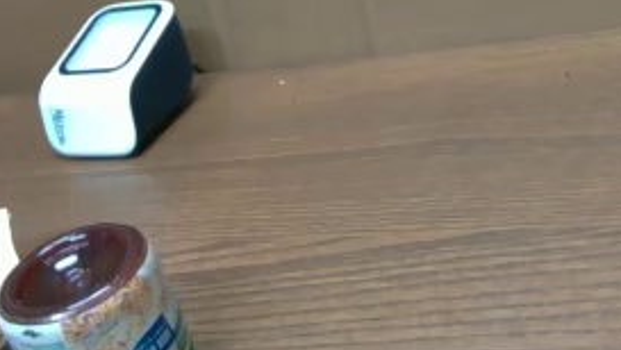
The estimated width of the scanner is 11.7 cm.
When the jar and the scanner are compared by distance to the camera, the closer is the jar.
